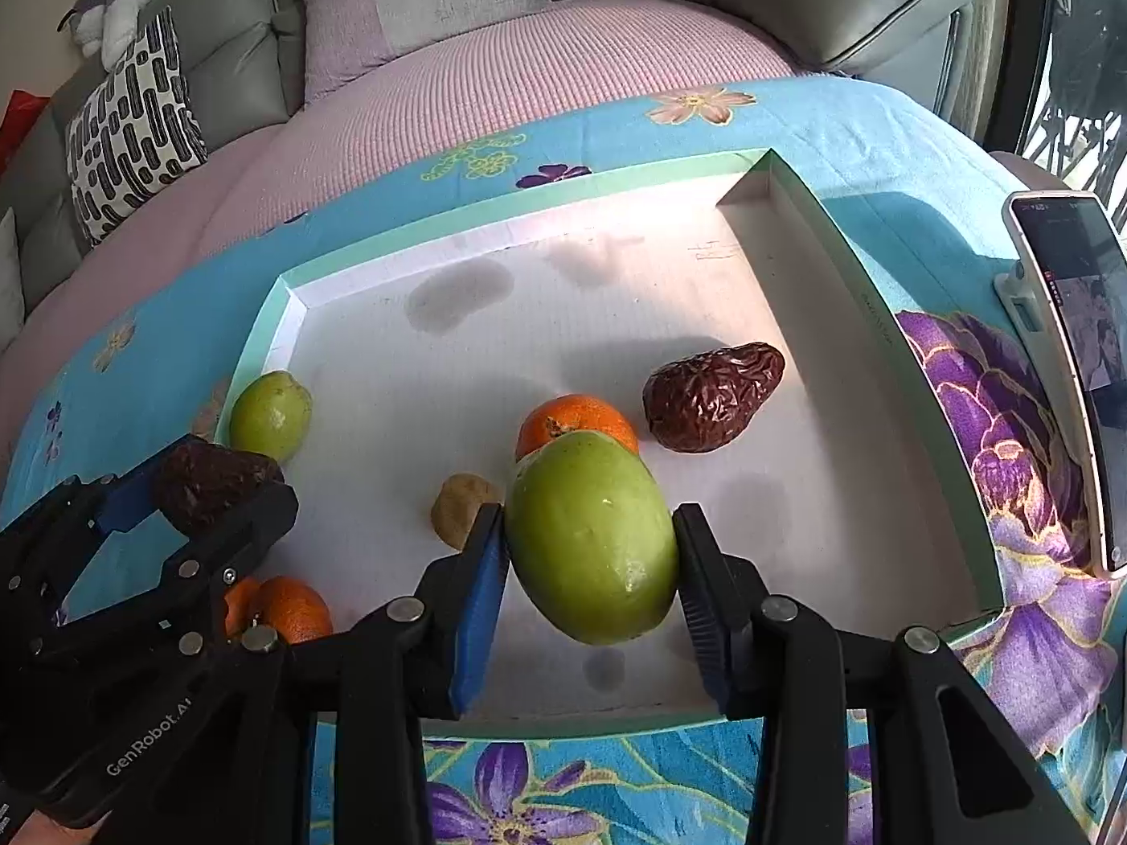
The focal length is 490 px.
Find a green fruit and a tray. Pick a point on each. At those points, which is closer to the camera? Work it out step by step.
Green fruit: at (589, 525), depth ≈ 9.5 cm
Tray: at (424, 336), depth ≈ 23.3 cm
Depths: 9.5 < 23.3
Closer: green fruit
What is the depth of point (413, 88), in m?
0.46
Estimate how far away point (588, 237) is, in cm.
24.9
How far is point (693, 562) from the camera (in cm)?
9.2
